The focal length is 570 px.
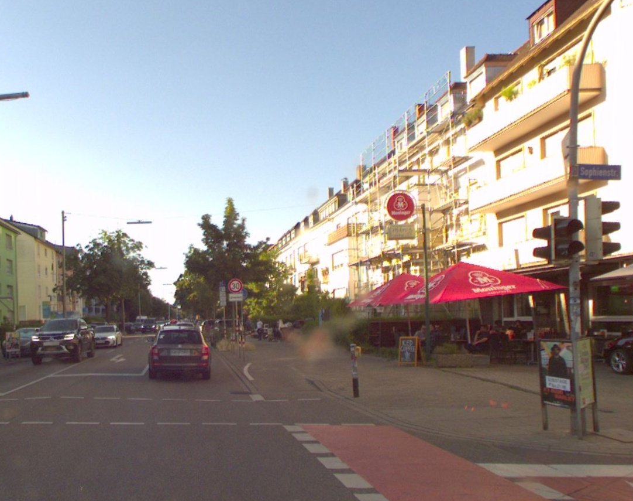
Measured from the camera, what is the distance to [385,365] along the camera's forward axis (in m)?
17.6

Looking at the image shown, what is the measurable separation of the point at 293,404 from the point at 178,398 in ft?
7.78

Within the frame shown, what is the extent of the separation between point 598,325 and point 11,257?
5404 centimetres

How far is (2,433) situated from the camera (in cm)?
669

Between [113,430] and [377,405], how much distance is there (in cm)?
525

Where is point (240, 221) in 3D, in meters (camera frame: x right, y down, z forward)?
(-3.88, -1.44, 28.19)

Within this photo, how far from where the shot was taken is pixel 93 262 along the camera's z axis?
5048 cm

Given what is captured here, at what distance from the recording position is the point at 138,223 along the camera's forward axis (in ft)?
118

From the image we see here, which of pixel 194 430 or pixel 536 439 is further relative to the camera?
pixel 536 439

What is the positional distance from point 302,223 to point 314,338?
139 feet

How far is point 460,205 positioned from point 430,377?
1626 centimetres

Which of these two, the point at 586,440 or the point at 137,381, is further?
the point at 137,381

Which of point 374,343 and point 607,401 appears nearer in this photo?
point 607,401

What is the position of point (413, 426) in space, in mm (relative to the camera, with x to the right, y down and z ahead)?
(1354, 2598, 8844)

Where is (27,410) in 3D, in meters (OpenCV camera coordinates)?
(-4.89, 2.65, 8.62)

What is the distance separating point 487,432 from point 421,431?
2.76 ft

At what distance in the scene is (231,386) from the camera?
14.0 meters

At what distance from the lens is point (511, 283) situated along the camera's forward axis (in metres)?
19.0

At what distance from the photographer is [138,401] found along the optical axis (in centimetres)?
1031

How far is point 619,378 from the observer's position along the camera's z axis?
14800mm

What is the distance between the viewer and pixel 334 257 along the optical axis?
49779 mm

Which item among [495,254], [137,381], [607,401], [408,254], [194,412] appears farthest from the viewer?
[408,254]

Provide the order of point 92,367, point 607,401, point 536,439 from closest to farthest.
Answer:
point 536,439 < point 607,401 < point 92,367
